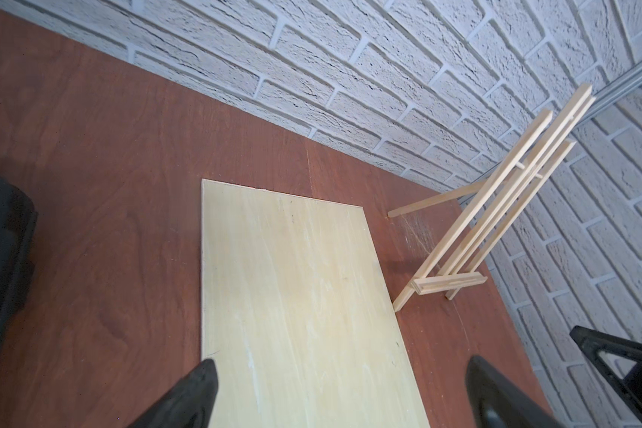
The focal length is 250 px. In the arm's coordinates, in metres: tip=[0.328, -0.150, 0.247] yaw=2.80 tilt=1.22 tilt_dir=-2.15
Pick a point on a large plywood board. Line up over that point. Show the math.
Large plywood board: at (303, 343)
Spot straight below the gripper: (214, 410)
Error right in the picture ≈ 0.088 m
Error up in the picture ≈ 0.071 m
Picture right, in the arm's axes = (cos(yaw), sin(yaw)) = (cos(2.80), sin(2.80)) = (-0.942, 0.335)
Picture up, in the arm's axes = (-sin(yaw), cos(yaw)) = (-0.335, -0.942)
Move = error right · picture right + error up · picture up = 0.088 · (-0.942, 0.335) + 0.071 · (-0.335, -0.942) = (-0.107, -0.037) m
Target = tip + move = (0.328, -0.150) + (-0.107, -0.037) = (0.221, -0.187) m
Length of the move = √((-0.107)² + (-0.037)²) = 0.113 m
Lined up before moving (within 0.02 m)? 0.113 ≥ 0.02, so no
